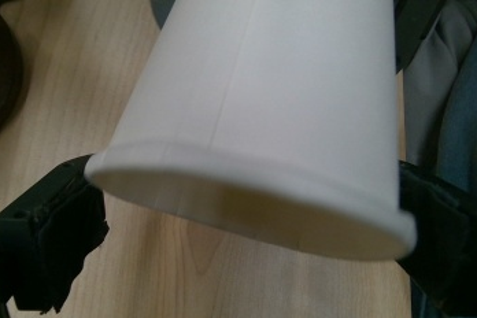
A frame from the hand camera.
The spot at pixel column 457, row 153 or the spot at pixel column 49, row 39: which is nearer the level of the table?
the spot at pixel column 49, row 39
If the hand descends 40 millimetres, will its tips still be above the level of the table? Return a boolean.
true
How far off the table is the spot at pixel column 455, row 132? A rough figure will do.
27 millimetres
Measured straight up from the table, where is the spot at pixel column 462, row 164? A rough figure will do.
27 millimetres
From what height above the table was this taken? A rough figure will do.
166 millimetres
